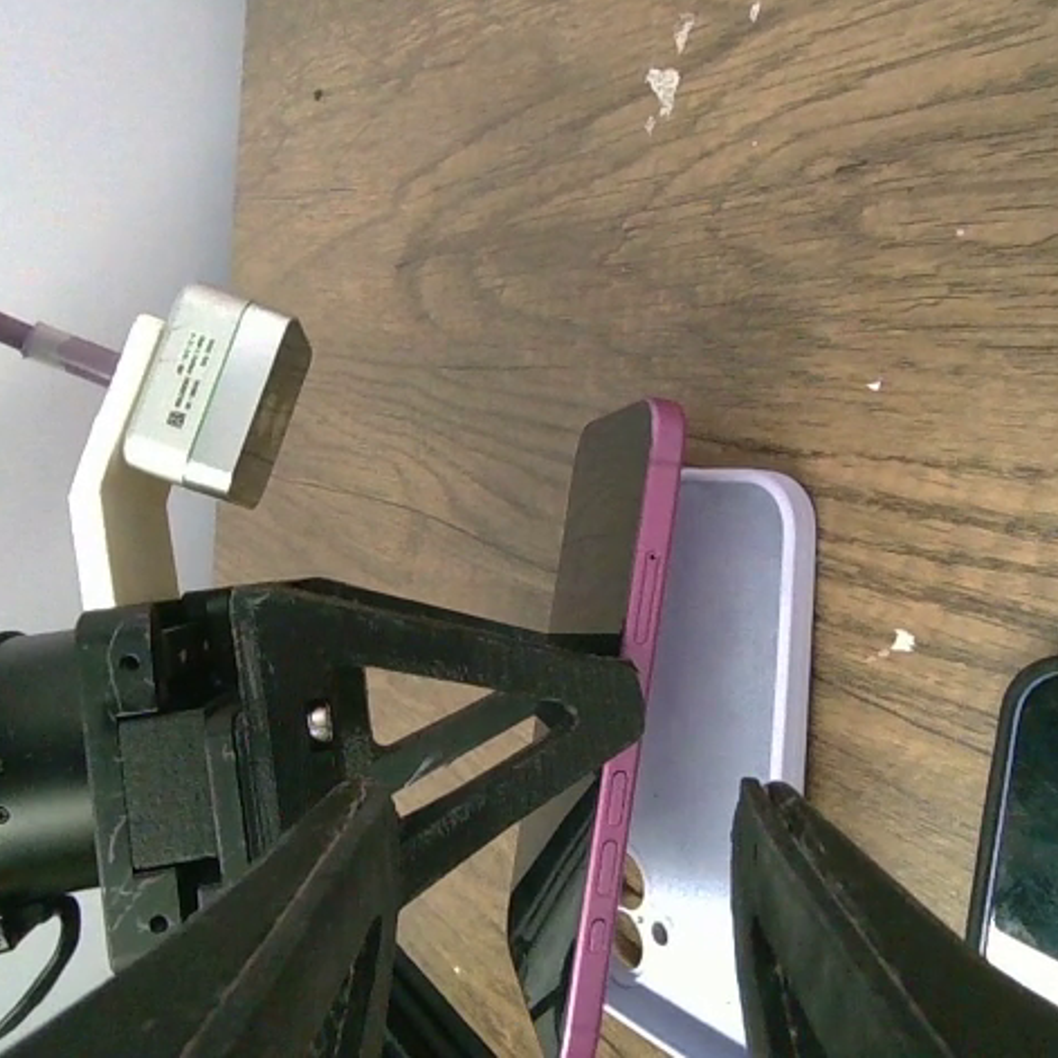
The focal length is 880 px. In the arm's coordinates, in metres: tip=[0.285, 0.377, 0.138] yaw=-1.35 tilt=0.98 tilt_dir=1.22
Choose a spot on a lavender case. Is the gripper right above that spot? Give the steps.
Lavender case: pixel (726, 722)
Going straight down, the gripper lands at: (1022, 717)
Gap right in the image ≈ -0.081 m
Gap up in the image ≈ -0.015 m
Image right, in the arm's axes = (cos(yaw), sin(yaw)) = (cos(-1.35), sin(-1.35)) = (0.219, -0.976)
Image up, in the arm's axes = (-sin(yaw), cos(yaw)) = (0.976, 0.219)
Move = gap right * image right + gap up * image up = -0.081 * (0.219, -0.976) + (-0.015) * (0.976, 0.219) = (-0.032, 0.076) m
Target = tip + move = (0.285, 0.377) + (-0.032, 0.076) = (0.253, 0.453) m
Length of the move = sqrt((-0.032)^2 + 0.076^2) = 0.082 m
Lined up (within 0.02 m)? 0.082 >= 0.02, so no
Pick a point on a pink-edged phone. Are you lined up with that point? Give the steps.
Pink-edged phone: pixel (632, 450)
Going straight down, the gripper lands at: (1022, 717)
Gap right in the image ≈ -0.067 m
Gap up in the image ≈ 0.052 m
Image right, in the arm's axes = (cos(yaw), sin(yaw)) = (cos(-1.35), sin(-1.35)) = (0.219, -0.976)
Image up, in the arm's axes = (-sin(yaw), cos(yaw)) = (0.976, 0.219)
Move = gap right * image right + gap up * image up = -0.067 * (0.219, -0.976) + 0.052 * (0.976, 0.219) = (0.036, 0.077) m
Target = tip + move = (0.285, 0.377) + (0.036, 0.077) = (0.321, 0.454) m
Length of the move = sqrt(0.036^2 + 0.077^2) = 0.085 m
Lined up (within 0.02 m)? 0.085 >= 0.02, so no
